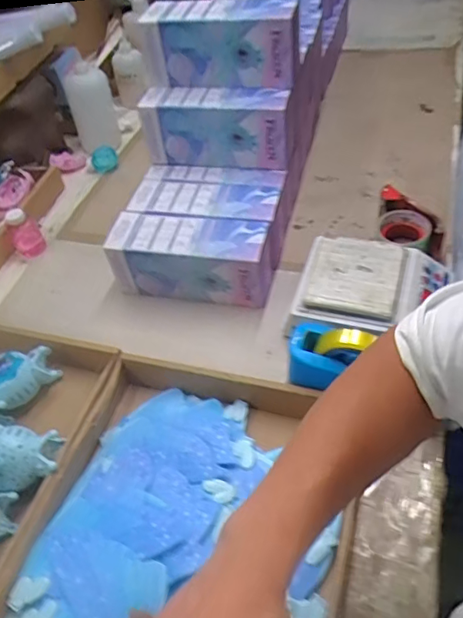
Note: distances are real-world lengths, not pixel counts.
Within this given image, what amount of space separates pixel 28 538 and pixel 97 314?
0.370 meters

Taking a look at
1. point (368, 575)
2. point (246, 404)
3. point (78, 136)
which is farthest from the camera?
point (78, 136)

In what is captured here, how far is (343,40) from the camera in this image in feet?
4.516

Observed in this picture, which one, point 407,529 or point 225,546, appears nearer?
point 225,546

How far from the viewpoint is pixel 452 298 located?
0.348 metres

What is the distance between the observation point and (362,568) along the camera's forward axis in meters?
0.554

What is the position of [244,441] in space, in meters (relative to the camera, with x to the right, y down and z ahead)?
(0.017, 0.168, 0.643)

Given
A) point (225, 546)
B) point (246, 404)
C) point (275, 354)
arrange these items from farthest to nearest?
1. point (275, 354)
2. point (246, 404)
3. point (225, 546)

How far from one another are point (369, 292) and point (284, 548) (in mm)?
479

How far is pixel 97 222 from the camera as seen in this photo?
1.215 meters

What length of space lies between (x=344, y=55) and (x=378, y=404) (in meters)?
1.379

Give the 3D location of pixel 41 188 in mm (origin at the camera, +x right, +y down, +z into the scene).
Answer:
(-408, -260, 1089)

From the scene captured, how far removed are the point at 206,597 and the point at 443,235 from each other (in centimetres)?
67.7

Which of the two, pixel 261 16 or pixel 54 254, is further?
pixel 54 254

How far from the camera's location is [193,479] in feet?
1.998

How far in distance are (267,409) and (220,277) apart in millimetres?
220

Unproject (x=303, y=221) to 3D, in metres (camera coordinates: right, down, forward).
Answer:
(0.136, -0.165, 0.956)

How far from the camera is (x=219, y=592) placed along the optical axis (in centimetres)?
30.4

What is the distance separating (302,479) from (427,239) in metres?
0.594

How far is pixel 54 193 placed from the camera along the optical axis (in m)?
1.104

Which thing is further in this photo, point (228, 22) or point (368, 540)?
point (228, 22)

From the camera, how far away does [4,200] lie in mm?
1069

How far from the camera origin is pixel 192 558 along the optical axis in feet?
1.790
